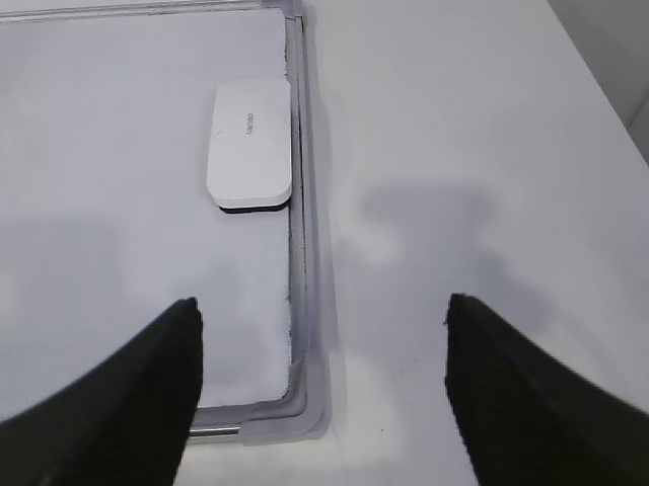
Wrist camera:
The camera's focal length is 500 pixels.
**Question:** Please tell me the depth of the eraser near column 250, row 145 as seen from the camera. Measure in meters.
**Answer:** 0.377

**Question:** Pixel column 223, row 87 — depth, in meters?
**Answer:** 0.424

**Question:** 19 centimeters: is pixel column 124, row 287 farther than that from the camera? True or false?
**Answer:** true

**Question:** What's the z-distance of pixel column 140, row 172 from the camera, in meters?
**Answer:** 0.400

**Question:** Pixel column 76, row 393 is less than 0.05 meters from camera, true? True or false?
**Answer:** false

